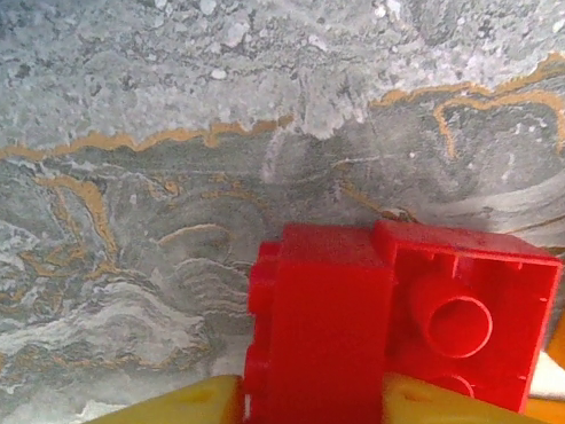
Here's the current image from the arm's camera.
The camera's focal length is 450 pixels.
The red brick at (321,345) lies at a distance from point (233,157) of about 0.05 m.
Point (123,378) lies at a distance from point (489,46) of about 0.11 m.
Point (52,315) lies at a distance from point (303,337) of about 0.07 m.
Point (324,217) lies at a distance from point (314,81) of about 0.03 m.
